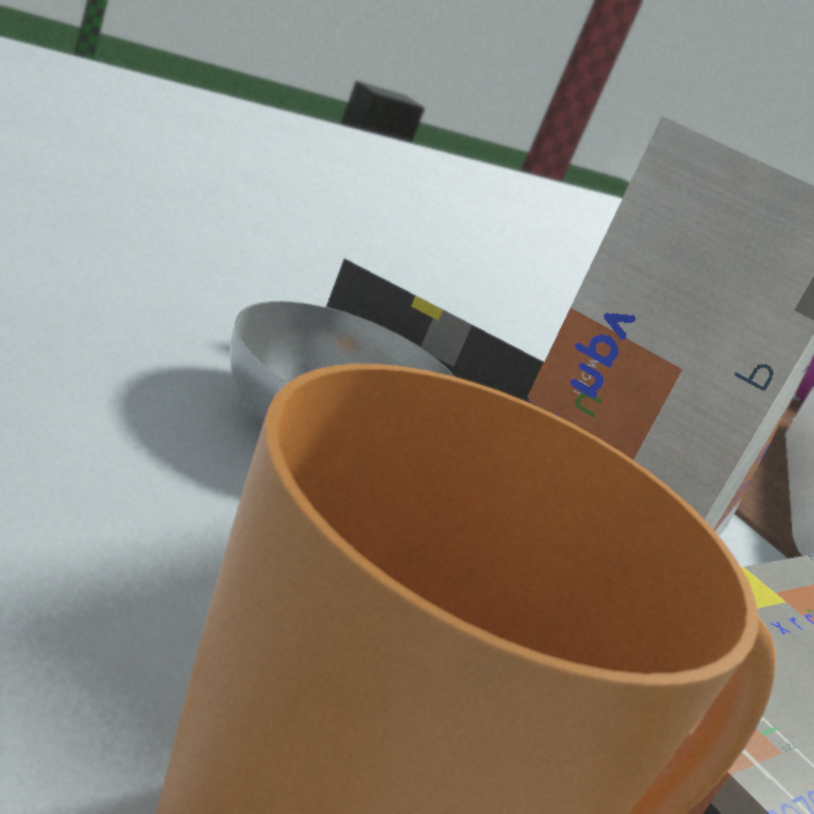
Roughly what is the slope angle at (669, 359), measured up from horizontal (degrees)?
90

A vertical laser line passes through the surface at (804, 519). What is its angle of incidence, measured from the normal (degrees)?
90

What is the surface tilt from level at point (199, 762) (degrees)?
86

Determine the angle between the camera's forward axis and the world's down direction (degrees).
67

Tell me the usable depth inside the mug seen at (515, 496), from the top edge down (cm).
9.9

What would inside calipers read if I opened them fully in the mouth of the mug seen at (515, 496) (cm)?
8.3

